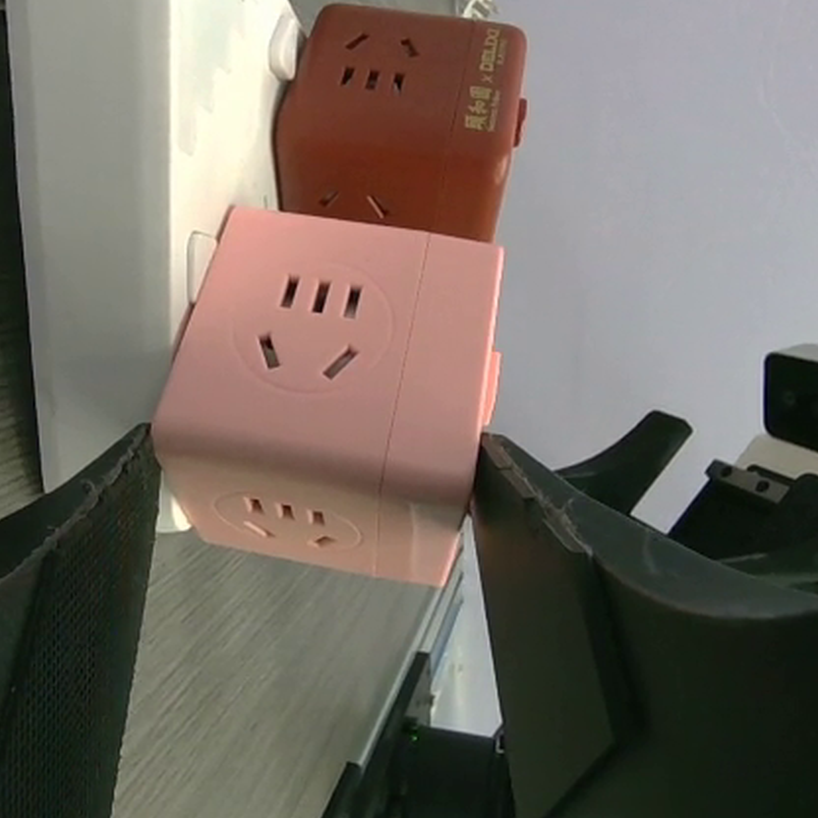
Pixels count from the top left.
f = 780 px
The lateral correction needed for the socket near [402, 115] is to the right.
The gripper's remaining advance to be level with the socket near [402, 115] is 83 mm.
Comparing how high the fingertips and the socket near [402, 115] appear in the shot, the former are lower.
